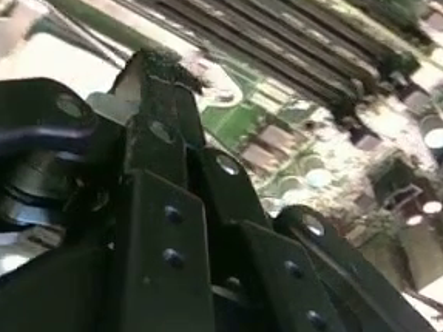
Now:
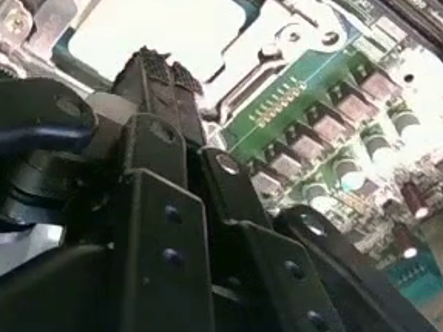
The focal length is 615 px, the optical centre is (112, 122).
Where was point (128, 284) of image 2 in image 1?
on the gripper
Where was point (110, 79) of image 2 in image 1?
hidden
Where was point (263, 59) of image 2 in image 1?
hidden
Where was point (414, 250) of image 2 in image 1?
hidden
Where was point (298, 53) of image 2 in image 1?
hidden
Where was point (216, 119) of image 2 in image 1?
hidden
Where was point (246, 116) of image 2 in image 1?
hidden
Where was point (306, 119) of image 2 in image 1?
hidden
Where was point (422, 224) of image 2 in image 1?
hidden
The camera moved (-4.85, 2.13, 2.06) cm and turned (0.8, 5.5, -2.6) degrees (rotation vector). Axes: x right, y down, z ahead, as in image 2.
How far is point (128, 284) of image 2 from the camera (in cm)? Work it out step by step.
Match in image 1: it moves with the camera, so can't triangulate
Depth ≈ 7.4 cm
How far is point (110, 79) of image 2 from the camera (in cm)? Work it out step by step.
Match in image 1: hidden, so can't triangulate
Depth ≈ 19.4 cm
